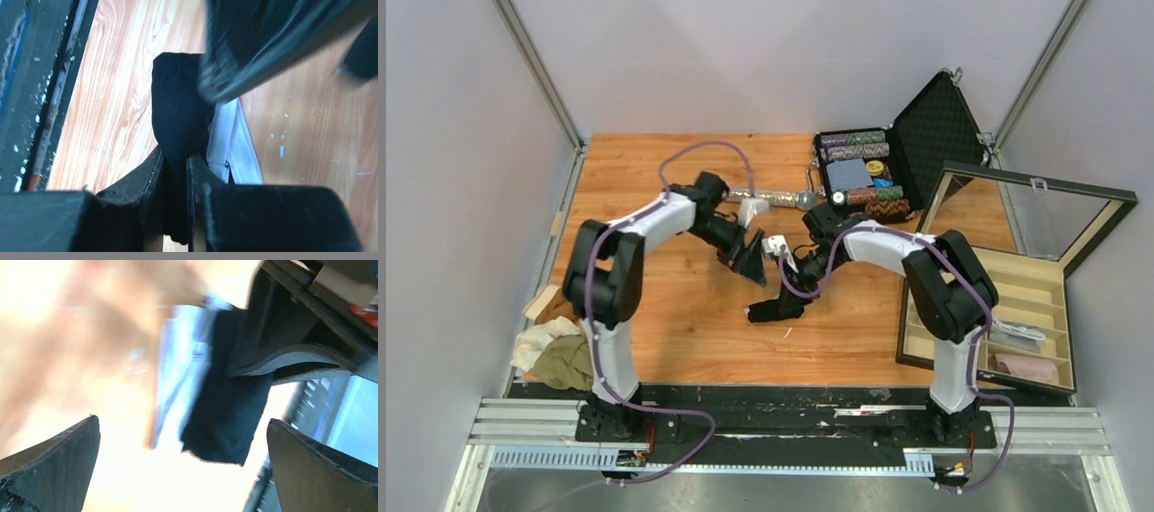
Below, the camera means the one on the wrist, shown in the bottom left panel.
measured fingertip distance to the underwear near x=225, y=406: 6.1cm
